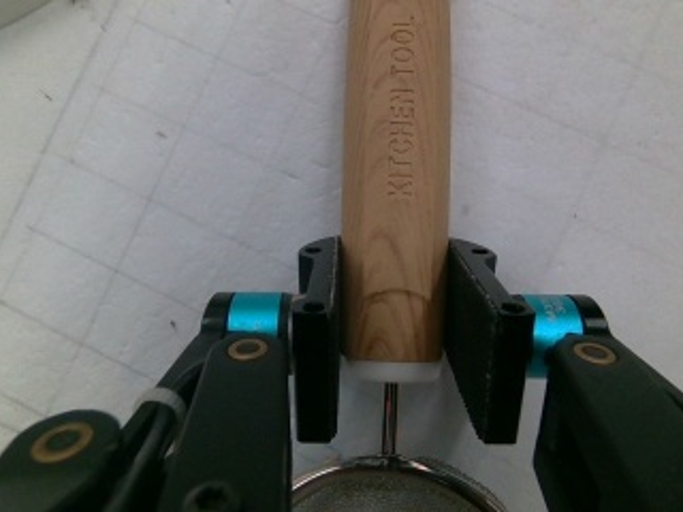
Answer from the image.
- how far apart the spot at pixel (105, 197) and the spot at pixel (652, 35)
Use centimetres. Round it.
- I get 14 centimetres.
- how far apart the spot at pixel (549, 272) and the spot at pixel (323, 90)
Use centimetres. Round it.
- I get 7 centimetres.
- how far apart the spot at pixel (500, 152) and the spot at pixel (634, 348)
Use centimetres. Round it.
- I get 6 centimetres.
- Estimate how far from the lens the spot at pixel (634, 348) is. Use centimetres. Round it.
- Close to 11 centimetres.
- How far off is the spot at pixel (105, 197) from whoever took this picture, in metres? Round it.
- Somewhere near 0.12 metres.
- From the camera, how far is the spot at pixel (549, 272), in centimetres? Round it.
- 11 centimetres or so.
